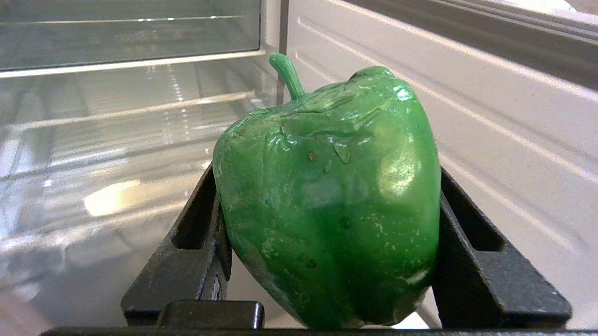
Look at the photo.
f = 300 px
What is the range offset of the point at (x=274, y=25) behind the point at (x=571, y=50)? 31.5 centimeters.
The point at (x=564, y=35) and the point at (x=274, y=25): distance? 41.0 centimeters.
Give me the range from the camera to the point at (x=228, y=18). 55.9 centimeters.
